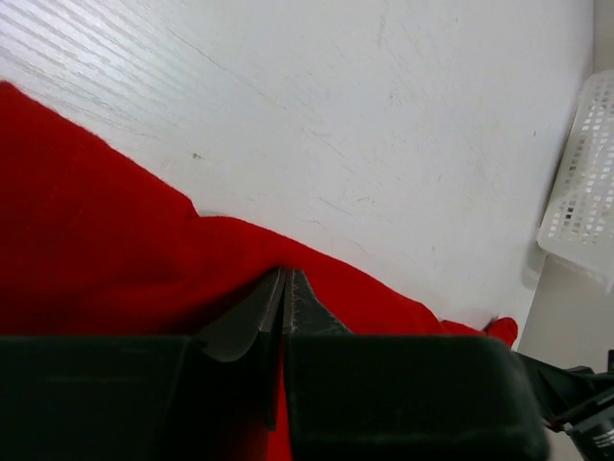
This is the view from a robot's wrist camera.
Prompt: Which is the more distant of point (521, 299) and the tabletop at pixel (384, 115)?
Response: Point (521, 299).

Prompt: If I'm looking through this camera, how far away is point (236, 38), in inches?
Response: 4.7 inches.

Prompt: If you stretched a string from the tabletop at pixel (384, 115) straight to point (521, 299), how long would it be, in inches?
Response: 22.3 inches.

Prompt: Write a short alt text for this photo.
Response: Black gripper over red fabric on a pale surface

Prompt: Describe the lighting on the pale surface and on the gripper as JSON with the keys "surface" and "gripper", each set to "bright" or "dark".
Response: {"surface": "bright", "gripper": "dark"}

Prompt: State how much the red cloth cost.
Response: Can't tell from a photo

